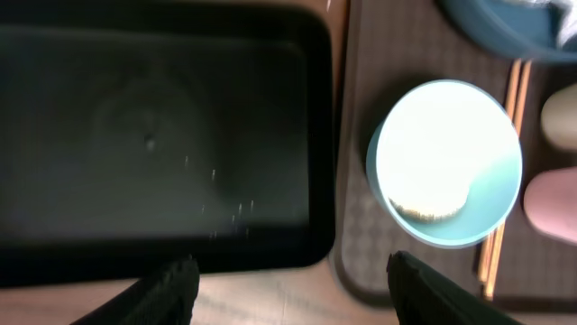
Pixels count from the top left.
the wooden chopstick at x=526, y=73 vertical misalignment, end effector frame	3 cm up
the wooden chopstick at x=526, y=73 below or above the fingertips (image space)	above
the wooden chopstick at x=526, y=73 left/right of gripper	right
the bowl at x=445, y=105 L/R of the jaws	right
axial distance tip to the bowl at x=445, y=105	18 cm
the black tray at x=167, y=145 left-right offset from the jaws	9 cm to the left
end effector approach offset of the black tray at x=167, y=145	14 cm
